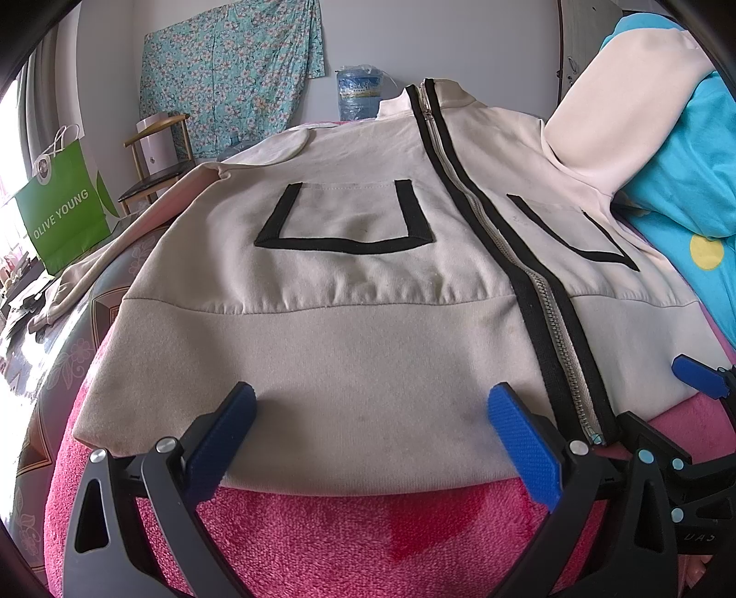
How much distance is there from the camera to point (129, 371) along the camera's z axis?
0.370ft

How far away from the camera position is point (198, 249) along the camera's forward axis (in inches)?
7.31

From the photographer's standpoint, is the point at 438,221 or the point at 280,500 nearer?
the point at 280,500

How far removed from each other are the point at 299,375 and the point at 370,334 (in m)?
0.040

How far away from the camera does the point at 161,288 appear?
0.152m

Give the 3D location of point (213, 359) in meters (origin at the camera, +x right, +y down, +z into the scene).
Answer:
(-0.080, 0.027, 0.130)

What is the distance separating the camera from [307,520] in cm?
8.7

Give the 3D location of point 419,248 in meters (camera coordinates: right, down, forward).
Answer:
(0.035, -0.039, 0.188)

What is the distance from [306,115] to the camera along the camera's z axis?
1374mm

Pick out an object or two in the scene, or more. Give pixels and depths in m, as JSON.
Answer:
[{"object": "cream zip-up jacket", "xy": [350, 285], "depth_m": 0.160}]

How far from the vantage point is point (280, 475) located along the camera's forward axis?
9.6 cm

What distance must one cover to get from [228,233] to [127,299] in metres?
0.094

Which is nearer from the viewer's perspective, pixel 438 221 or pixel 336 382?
pixel 336 382

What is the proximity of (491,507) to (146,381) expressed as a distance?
6.88 inches

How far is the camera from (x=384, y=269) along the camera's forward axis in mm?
170

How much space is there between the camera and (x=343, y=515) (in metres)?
0.089

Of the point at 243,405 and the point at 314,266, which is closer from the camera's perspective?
the point at 243,405

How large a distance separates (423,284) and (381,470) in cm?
10.3
